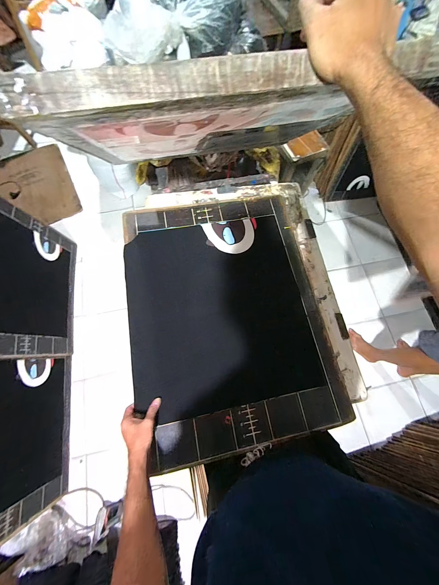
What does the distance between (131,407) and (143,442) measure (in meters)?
0.10

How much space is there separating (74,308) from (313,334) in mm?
1502

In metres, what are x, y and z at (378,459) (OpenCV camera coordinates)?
(0.883, 0.931, 1.176)

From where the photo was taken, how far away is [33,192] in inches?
66.93

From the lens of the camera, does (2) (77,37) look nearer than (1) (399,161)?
No

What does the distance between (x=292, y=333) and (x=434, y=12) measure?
1701mm

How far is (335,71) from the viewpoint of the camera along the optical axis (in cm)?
24.9

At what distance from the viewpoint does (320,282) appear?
72.4 cm

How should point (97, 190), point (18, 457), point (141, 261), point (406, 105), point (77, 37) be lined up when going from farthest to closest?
1. point (97, 190)
2. point (77, 37)
3. point (18, 457)
4. point (141, 261)
5. point (406, 105)

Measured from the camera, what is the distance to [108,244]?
5.324ft

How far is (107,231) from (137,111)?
5.203 feet

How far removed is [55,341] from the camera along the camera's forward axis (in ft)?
4.10

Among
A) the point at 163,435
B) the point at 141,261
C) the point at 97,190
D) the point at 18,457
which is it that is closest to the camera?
the point at 163,435

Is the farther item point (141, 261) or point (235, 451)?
point (141, 261)

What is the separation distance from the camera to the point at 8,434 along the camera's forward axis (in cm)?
96.5

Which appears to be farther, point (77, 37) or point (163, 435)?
point (77, 37)

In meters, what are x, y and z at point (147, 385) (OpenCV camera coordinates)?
(-0.203, 0.260, 0.592)

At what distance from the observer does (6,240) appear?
1.09 meters

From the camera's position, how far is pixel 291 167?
45.97 inches

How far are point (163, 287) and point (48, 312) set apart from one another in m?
1.01

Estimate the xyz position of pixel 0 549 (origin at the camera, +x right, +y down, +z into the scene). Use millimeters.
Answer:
(-1018, 1198, 984)

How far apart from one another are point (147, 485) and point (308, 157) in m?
1.48

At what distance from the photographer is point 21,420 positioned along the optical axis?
1023mm
